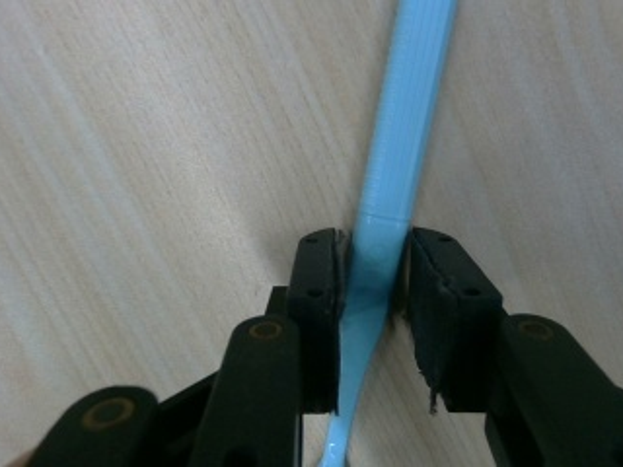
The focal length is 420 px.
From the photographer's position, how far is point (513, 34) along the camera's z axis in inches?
3.75

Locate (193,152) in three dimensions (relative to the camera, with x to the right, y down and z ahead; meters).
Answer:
(-0.029, -0.020, 0.106)

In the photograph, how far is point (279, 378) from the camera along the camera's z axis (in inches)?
2.30

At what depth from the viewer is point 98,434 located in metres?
0.054

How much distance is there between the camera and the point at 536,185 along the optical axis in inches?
3.99

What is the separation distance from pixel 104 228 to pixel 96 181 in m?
0.012

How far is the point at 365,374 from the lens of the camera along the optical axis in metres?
0.114

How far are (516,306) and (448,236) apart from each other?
29 millimetres

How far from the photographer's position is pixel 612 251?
0.338 feet

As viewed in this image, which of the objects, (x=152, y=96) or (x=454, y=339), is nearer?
(x=454, y=339)

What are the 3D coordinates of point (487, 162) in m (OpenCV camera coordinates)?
(0.043, -0.018, 0.101)

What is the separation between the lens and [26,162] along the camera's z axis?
10.9cm

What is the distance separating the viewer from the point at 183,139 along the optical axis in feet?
0.345

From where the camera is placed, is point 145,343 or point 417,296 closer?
point 417,296

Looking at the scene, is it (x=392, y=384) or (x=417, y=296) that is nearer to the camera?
(x=417, y=296)

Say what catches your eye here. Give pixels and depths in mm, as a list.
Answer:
- blue stick (405, 117): 95 mm

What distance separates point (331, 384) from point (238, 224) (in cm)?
5.1

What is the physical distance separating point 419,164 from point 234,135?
0.148ft
